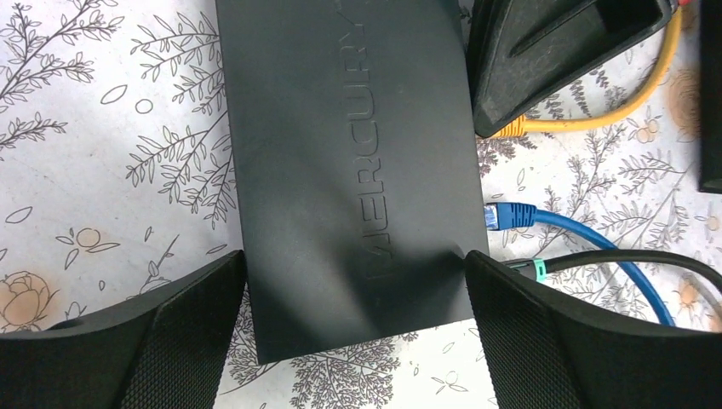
| closer to viewer the blue plug seen at (509, 216) vs the point at (564, 271) | the blue plug seen at (509, 216) |
| the blue plug seen at (509, 216)–the point at (474, 185) distance | 2.8 centimeters |
| far object the point at (600, 353) vs the point at (474, 185) | the point at (474, 185) |
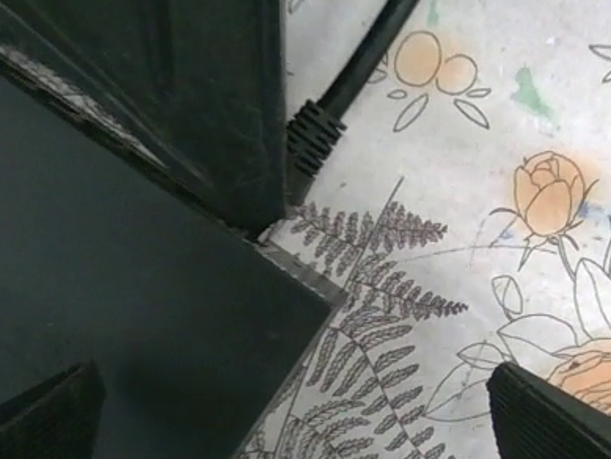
| closer to viewer the point at (542, 393) vs the point at (564, 338) | the point at (542, 393) |
| the point at (186, 269)–the point at (7, 8) distance | 6.1 centimeters |
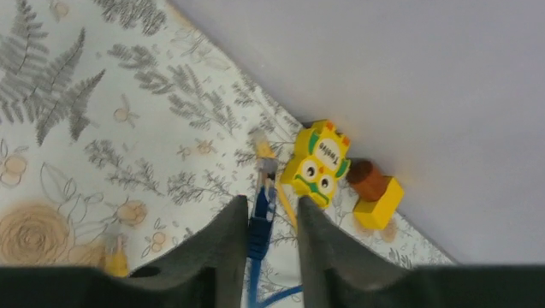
| closer to viewer the yellow owl toy seen at (317, 162) vs the point at (227, 21) | the point at (227, 21) |
| the yellow owl toy seen at (317, 162)–the point at (8, 96) distance | 22.6 centimeters |
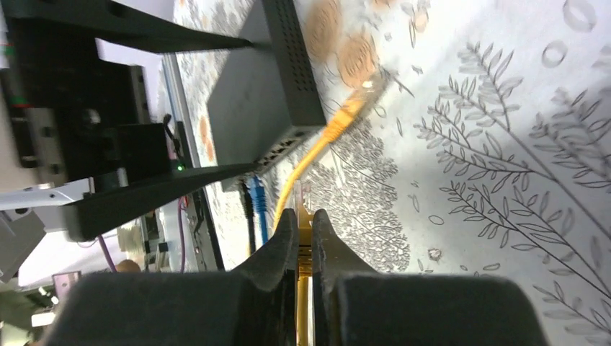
| closer to viewer the point at (204, 184) vs the point at (591, 298) | the point at (591, 298) |
| the switch seen at (253, 101)–the point at (204, 184) distance | 6.9 centimeters |
